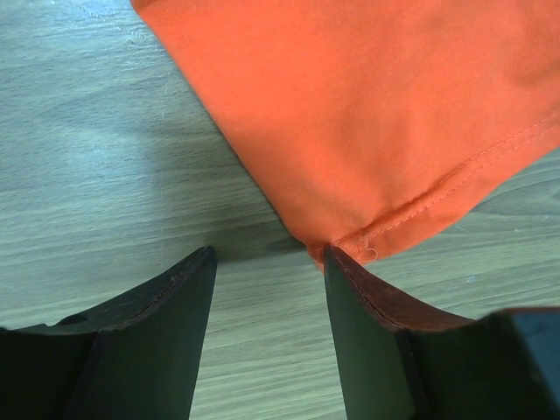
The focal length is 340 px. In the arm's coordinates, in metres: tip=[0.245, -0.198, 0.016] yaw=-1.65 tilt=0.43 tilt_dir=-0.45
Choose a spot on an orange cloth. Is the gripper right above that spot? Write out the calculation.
Orange cloth: pixel (376, 115)
Spot straight below the gripper: (267, 245)
Offset right in the image ≈ 0.042 m
Offset up in the image ≈ 0.057 m
Image right, in the arm's axes = (cos(yaw), sin(yaw)) = (cos(-1.65), sin(-1.65)) = (-0.079, -0.997)
Image up, in the arm's axes = (-sin(yaw), cos(yaw)) = (0.997, -0.079)
Move = offset right * image right + offset up * image up = 0.042 * (-0.079, -0.997) + 0.057 * (0.997, -0.079) = (0.054, -0.046) m
Goal = tip + move = (0.245, -0.198) + (0.054, -0.046) = (0.299, -0.244) m
Distance to move = sqrt(0.054^2 + (-0.046)^2) = 0.071 m
Lined up (within 0.02 m)? 0.071 >= 0.02, so no
